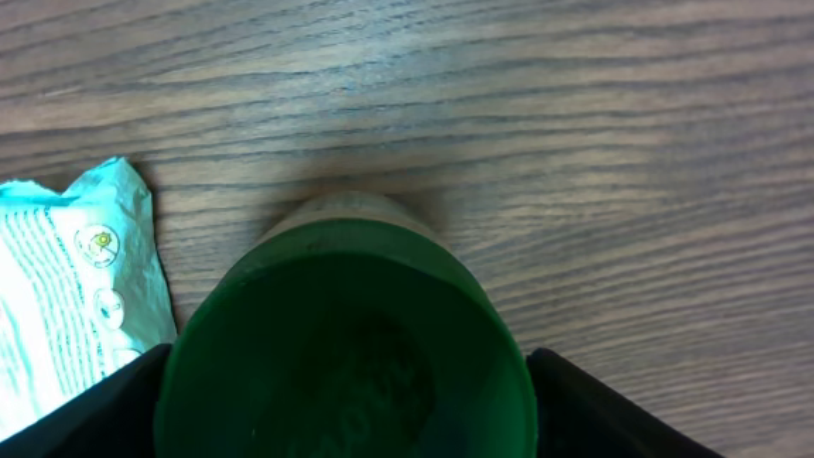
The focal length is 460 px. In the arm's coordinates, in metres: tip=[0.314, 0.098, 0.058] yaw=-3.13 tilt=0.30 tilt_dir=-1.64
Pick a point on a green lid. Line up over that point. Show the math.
Green lid: at (344, 356)
Where the gripper would land: (356, 370)
Gap right in the image: about -0.003 m
Gap up in the image: about 0.013 m
Image right, in the arm's axes = (cos(yaw), sin(yaw)) = (cos(-3.13), sin(-3.13)) = (-1.000, -0.012)
Image up, in the arm's axes = (-sin(yaw), cos(yaw)) = (0.012, -1.000)
Move = gap right * image right + gap up * image up = -0.003 * (-1.000, -0.012) + 0.013 * (0.012, -1.000) = (0.003, -0.013) m
Target = tip + move = (0.314, 0.098) + (0.003, -0.013) = (0.317, 0.085) m
Length of the move = sqrt(0.003^2 + (-0.013)^2) = 0.013 m
Lined up before the move (within 0.02 m)? 0.013 < 0.02, so yes
